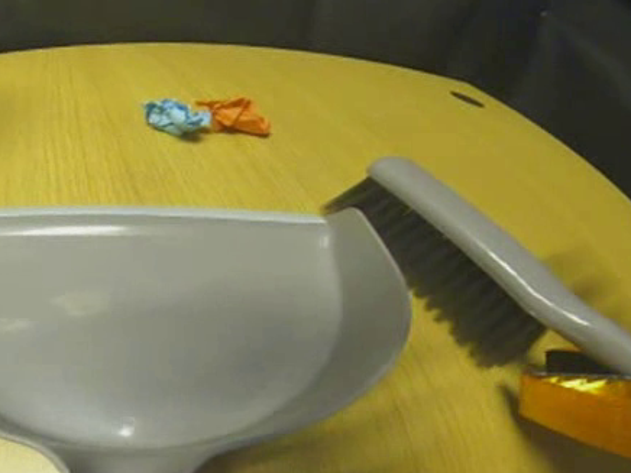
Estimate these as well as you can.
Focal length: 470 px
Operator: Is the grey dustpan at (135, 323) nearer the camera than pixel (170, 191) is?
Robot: Yes
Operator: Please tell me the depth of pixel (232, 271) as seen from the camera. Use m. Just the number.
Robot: 0.205
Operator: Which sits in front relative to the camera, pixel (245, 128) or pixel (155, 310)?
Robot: pixel (155, 310)
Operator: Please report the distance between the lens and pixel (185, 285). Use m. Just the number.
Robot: 0.193
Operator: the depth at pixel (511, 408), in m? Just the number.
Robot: 0.207
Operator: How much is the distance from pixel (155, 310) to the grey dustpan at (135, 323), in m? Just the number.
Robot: 0.011
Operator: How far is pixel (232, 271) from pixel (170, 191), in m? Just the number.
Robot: 0.086
